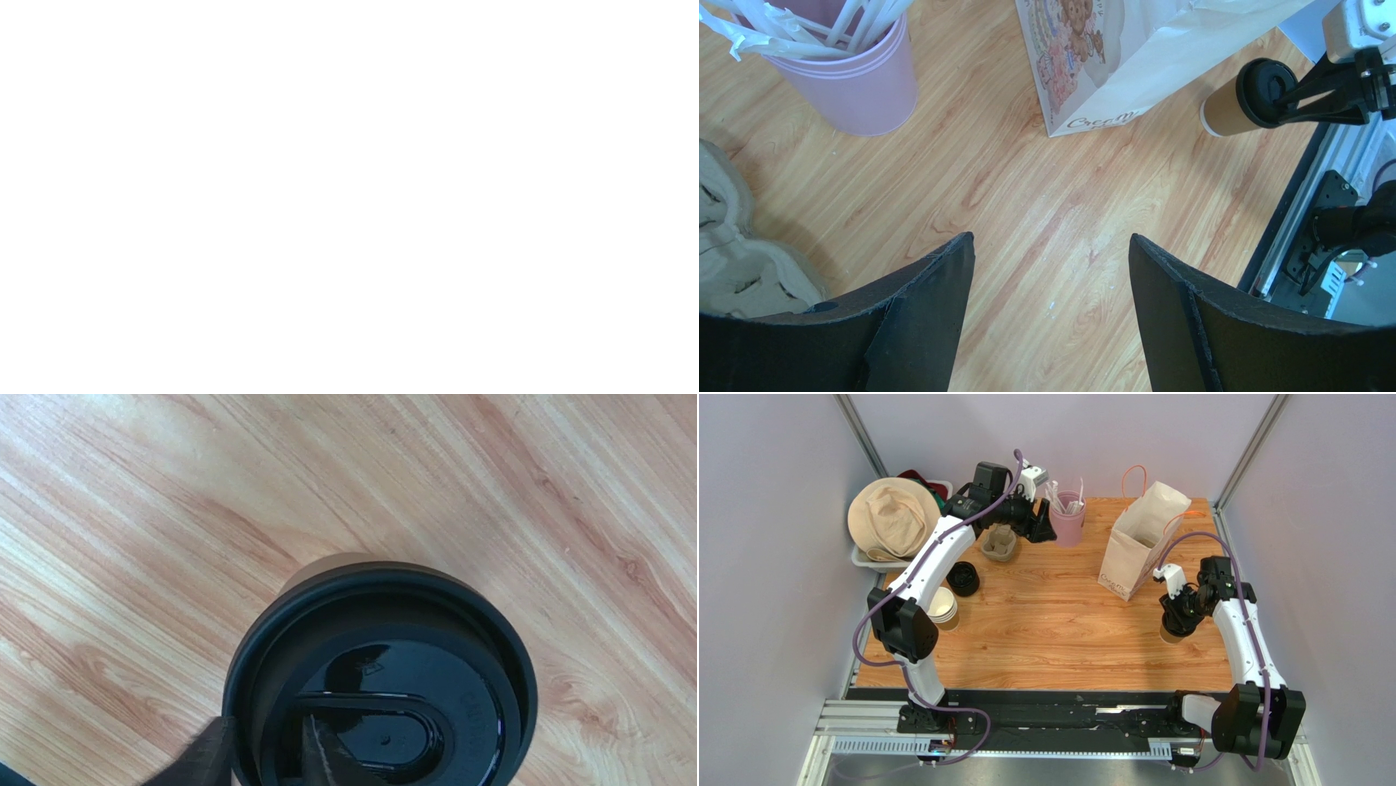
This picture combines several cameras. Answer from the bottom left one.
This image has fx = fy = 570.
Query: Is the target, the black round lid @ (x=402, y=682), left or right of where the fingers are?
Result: Right
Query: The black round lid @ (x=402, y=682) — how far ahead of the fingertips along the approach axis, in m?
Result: About 0.006 m
